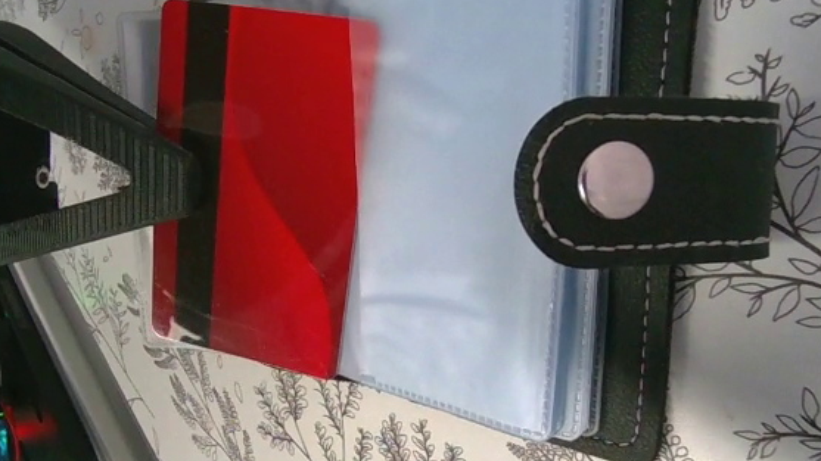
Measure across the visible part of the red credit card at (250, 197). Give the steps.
True size ≈ 8.3 cm
Opposite edges: (234, 353), (271, 9)
Size in the image = √((271 - 234)² + (353 - 9)²) = 346 px
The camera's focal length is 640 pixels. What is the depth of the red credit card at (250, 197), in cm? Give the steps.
Distance from the camera = focal length · true size / size in the image = 640 · 8.3 / 346 = 15.4 cm
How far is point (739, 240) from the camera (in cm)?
8.6
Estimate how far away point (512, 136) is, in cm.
11.6
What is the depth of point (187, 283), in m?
0.163
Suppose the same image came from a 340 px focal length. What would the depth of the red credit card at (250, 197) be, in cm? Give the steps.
Distance from the camera = focal length · true size / size in the image = 340 · 8.3 / 346 = 8.2 cm
